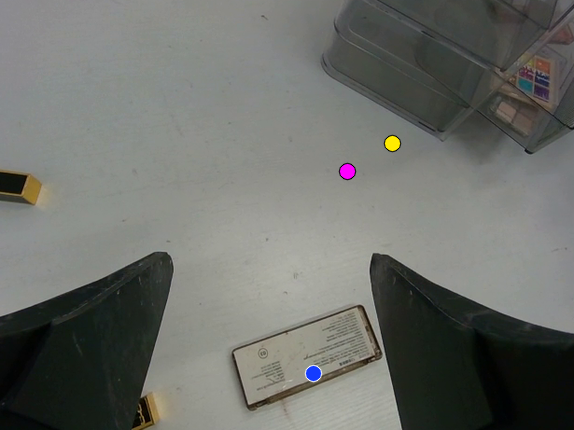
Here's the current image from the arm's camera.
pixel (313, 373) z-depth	328 mm.
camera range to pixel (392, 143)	428 mm.
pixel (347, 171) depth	406 mm.
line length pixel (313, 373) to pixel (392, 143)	267 mm.
